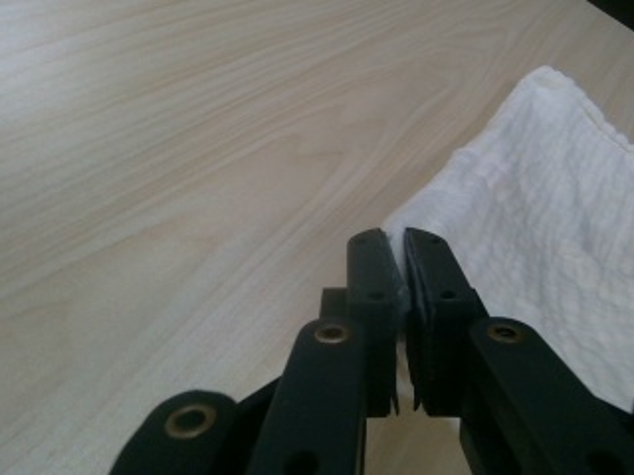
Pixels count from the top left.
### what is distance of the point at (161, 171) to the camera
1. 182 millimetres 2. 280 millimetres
1

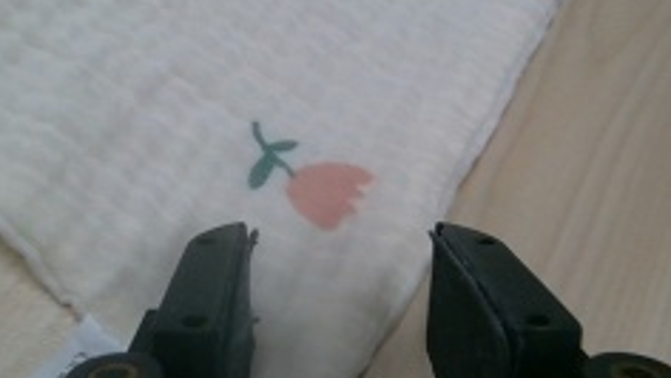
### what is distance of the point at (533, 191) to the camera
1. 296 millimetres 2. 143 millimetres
2

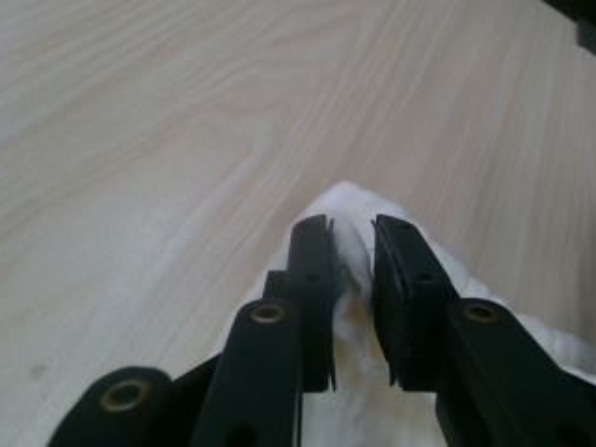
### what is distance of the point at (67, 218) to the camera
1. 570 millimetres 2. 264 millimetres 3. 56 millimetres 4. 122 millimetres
4

